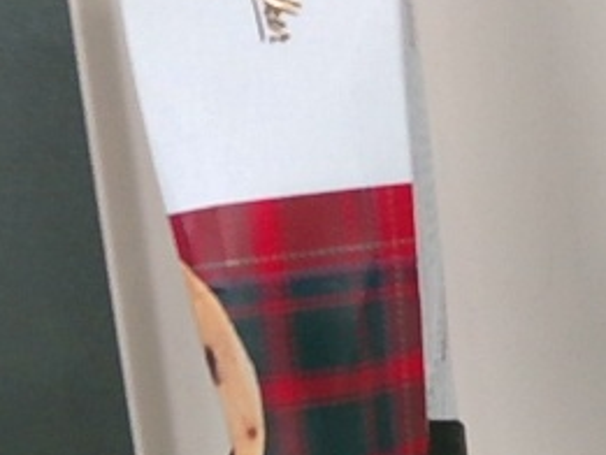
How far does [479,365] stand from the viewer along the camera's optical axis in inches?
12.27

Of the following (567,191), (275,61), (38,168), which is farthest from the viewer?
(38,168)

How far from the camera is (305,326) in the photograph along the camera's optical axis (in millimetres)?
115

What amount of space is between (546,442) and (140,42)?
25.1cm

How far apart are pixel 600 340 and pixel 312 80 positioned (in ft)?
0.753

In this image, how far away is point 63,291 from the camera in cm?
33.5

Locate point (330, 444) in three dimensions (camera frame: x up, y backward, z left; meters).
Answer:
(-0.028, -0.118, -0.004)

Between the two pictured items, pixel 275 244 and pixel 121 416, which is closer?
pixel 275 244

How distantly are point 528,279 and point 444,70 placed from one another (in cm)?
7.7

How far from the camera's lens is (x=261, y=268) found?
0.371 feet

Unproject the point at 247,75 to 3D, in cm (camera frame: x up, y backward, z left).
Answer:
(1.8, -10.7, 0.6)

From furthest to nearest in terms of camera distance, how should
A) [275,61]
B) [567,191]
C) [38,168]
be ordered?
1. [38,168]
2. [567,191]
3. [275,61]

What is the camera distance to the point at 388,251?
112 mm

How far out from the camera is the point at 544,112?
0.972ft

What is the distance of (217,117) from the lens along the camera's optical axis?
4.29 inches

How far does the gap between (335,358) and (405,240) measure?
18 millimetres

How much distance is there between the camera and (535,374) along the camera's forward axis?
0.310 m

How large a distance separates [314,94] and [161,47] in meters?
0.019

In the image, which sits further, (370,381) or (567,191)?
(567,191)

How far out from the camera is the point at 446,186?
305 mm

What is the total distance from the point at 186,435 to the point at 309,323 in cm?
23.3

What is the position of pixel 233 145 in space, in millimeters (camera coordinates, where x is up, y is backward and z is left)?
(10, -110, 8)
